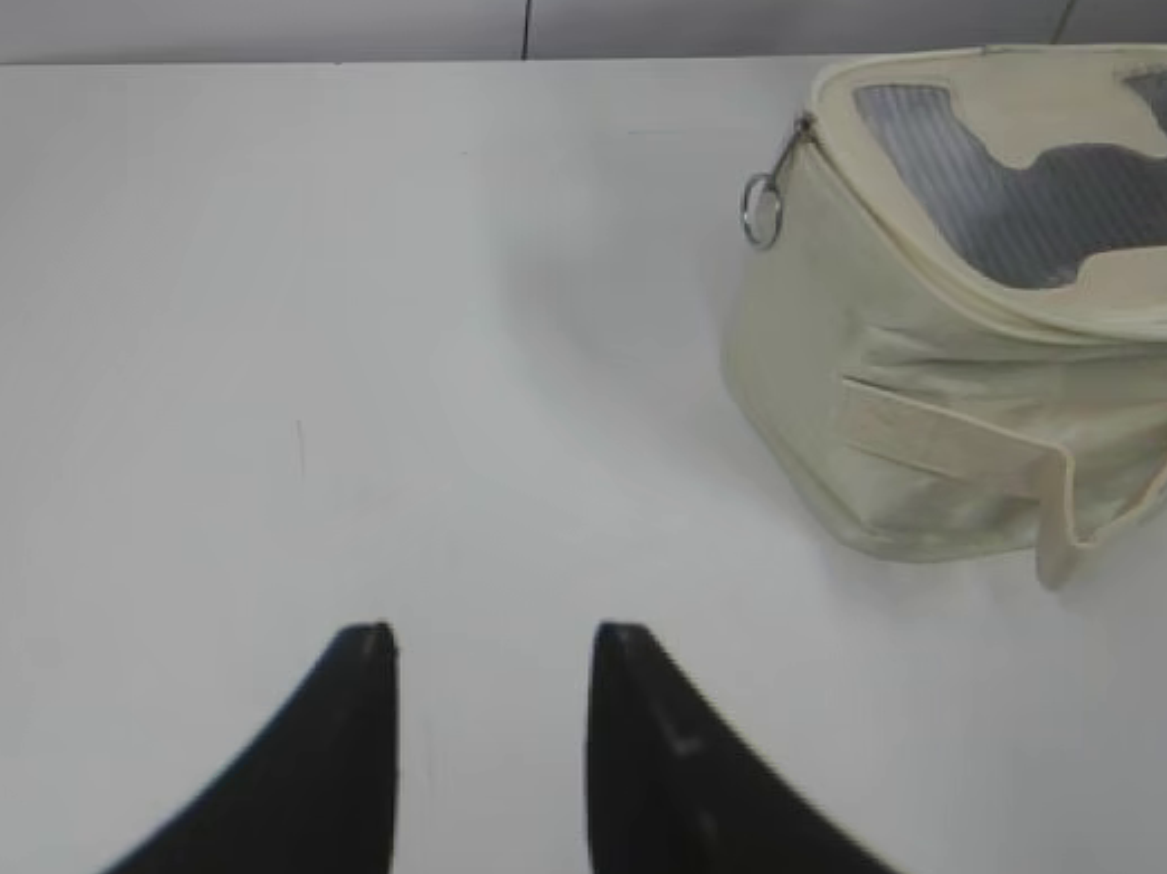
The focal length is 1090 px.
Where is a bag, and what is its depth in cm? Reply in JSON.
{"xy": [913, 347], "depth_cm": 32.7}
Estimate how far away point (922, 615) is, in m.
0.389
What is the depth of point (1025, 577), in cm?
40.5
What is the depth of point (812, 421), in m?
0.385
